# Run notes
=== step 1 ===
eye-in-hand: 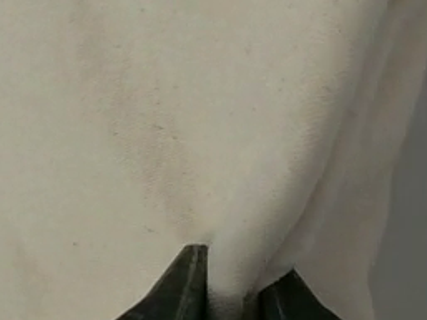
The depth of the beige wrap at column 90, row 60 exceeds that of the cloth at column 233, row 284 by 8.0 centimetres.
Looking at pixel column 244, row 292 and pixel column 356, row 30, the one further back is pixel column 356, row 30.
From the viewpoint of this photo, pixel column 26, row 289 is 21.1 centimetres away.
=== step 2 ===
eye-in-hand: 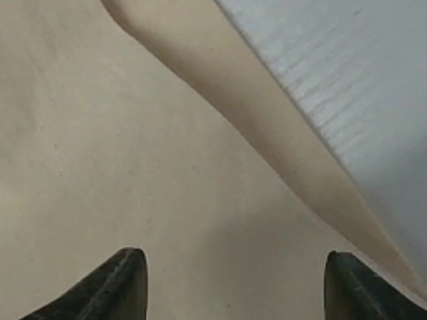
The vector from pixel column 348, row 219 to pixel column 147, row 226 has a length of 6.5 centimetres.
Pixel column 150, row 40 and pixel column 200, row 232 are 6.4 centimetres apart.
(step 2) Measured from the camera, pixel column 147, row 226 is 21.4 centimetres away.
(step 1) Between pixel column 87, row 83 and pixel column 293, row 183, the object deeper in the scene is pixel column 87, row 83.
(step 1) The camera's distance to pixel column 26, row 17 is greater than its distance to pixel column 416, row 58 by 4.0 centimetres.
